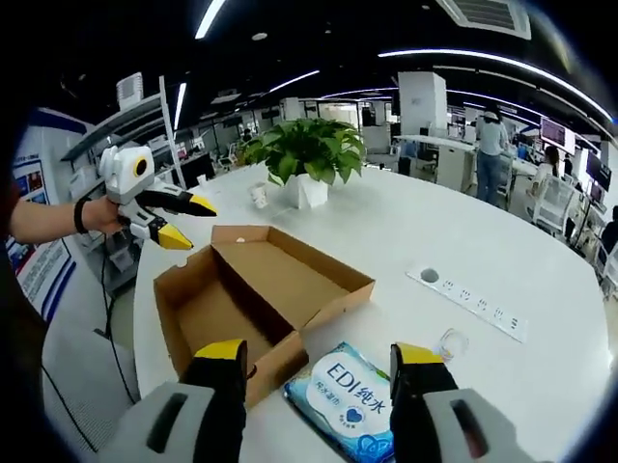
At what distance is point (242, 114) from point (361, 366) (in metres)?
6.624

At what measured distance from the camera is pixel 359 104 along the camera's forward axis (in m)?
4.938

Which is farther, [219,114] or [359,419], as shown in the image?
[219,114]

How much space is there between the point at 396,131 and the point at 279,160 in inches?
202.16

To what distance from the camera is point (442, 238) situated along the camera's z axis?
0.456m

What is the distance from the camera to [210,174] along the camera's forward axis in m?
2.224

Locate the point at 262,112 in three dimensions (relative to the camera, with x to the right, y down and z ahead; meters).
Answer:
(-1.716, -4.185, 5.027)

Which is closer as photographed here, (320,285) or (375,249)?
(320,285)

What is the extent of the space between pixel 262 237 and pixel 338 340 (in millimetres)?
298

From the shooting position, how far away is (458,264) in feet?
1.229

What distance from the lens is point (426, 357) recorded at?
74 millimetres

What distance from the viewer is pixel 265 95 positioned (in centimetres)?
472.3

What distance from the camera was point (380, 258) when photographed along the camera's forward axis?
428 mm

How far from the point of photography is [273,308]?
0.238 m

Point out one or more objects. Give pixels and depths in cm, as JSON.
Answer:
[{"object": "white counter", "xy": [463, 231], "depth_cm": 47.0}]

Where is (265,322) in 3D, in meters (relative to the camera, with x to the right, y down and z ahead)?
(-0.087, 0.120, 0.310)

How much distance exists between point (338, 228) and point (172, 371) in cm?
51.2

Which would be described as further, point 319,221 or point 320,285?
point 319,221
